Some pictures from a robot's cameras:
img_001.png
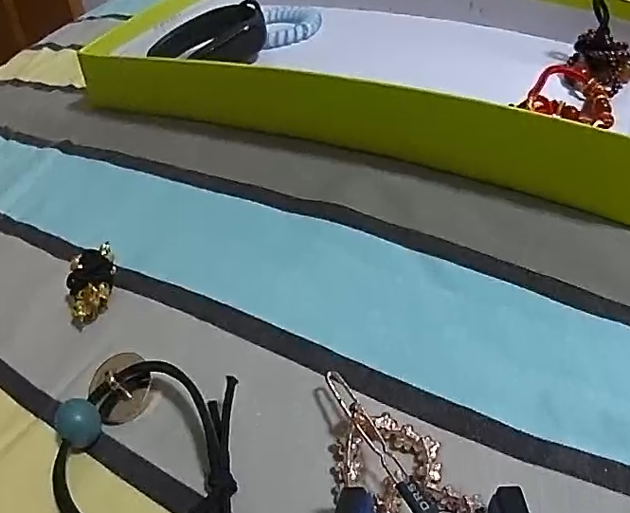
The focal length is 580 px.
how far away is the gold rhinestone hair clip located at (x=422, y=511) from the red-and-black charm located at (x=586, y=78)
Around 20.6 centimetres, point to point.
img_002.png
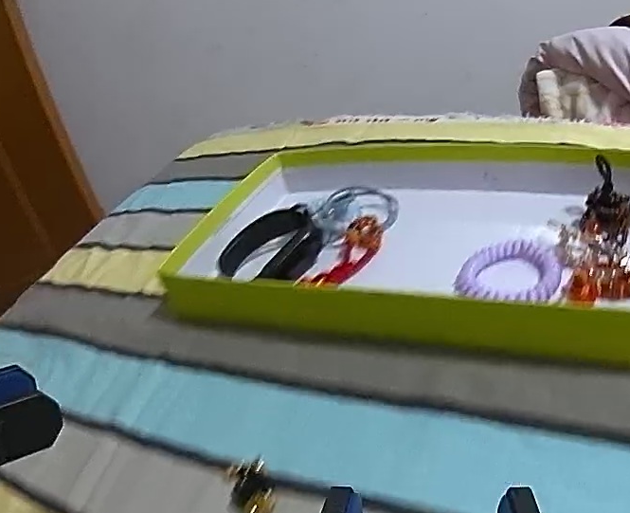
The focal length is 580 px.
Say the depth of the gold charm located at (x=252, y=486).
Depth: 22.0 centimetres.
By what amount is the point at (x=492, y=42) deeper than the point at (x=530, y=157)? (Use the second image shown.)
Around 95.7 centimetres, I think.
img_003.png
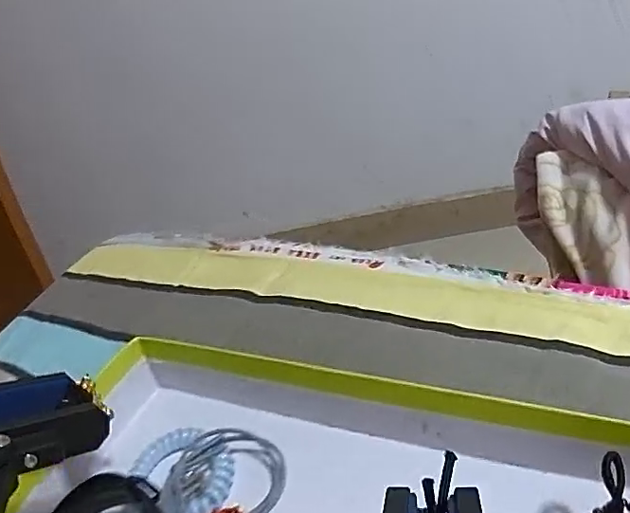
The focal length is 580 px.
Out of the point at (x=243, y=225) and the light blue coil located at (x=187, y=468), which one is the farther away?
That would be the point at (x=243, y=225).
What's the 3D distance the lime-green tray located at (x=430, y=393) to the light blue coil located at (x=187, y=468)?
Approximately 10.8 centimetres.
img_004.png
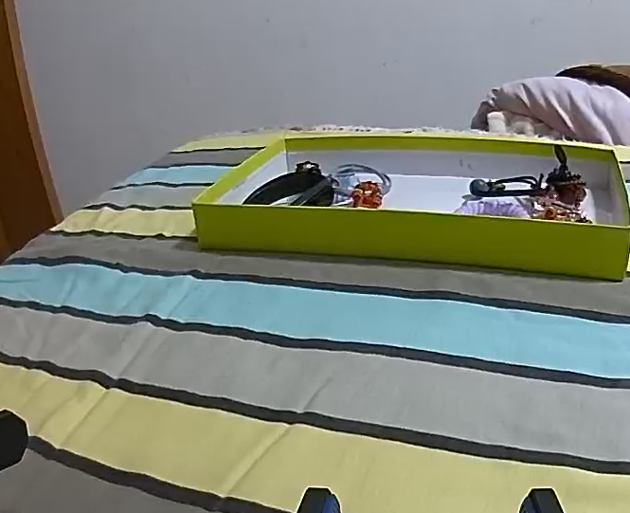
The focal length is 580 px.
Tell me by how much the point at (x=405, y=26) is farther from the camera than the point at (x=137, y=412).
That's about 112.5 centimetres.
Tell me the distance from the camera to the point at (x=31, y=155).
It's roughly 107.0 centimetres from the lens.
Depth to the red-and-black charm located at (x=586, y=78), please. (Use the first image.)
Around 23.4 centimetres.
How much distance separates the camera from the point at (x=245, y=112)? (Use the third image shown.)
I'd say 121.3 centimetres.
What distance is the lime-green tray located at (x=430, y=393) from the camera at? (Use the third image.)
The depth is 21.9 centimetres.
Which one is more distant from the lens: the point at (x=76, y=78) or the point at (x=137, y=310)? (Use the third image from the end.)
The point at (x=76, y=78), I'd say.
